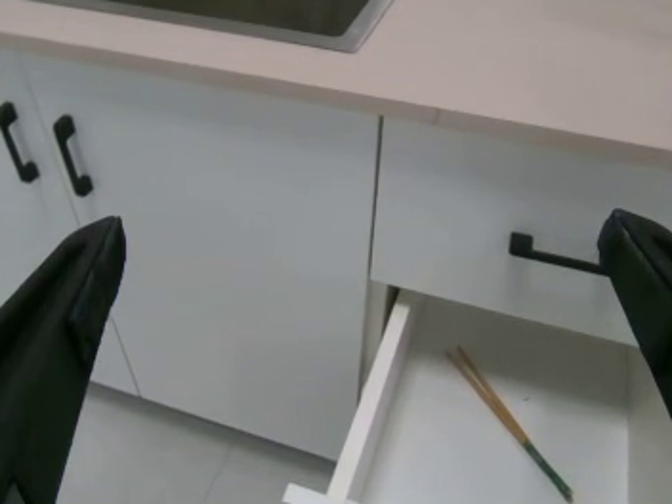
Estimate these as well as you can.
drawer pixel ... (x=363, y=428)
